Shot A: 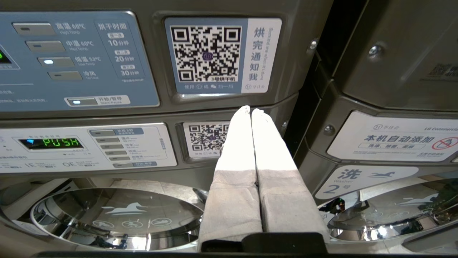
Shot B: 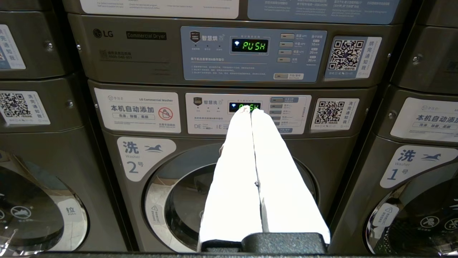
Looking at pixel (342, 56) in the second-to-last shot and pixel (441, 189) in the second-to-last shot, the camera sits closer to pixel (342, 56) in the second-to-last shot.
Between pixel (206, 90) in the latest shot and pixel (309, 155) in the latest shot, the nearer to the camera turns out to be pixel (206, 90) in the latest shot.
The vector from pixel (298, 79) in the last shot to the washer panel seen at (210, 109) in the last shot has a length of 20 cm.
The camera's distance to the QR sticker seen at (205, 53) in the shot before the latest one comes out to 22 cm.
